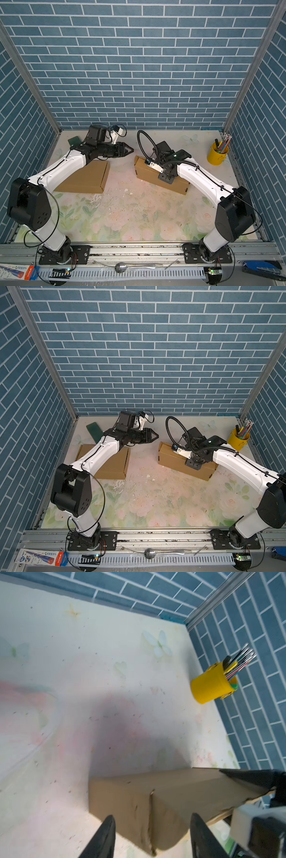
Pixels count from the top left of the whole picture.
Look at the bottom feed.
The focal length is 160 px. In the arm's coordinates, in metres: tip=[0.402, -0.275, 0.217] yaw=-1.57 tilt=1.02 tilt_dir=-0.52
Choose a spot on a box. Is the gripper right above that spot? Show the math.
Box: at (176, 795)
Going straight down, the gripper lands at: (63, 804)
Gap right in the image ~ 0.059 m
Gap up in the image ~ 0.012 m
Image right, in the arm's axes = (cos(yaw), sin(yaw)) = (cos(-1.57), sin(-1.57)) = (0.001, -1.000)
Image up, in the arm's axes = (-sin(yaw), cos(yaw)) = (1.000, 0.001)
Move = gap right * image right + gap up * image up = 0.059 * (0.001, -1.000) + 0.012 * (1.000, 0.001) = (0.012, -0.059) m
Goal = tip + move = (0.402, -0.275) + (0.012, -0.059) = (0.414, -0.334) m
Distance to move = sqrt(0.012**2 + (-0.059)**2) = 0.060 m
Lined up (within 0.02 m)? 0.060 >= 0.02, so no
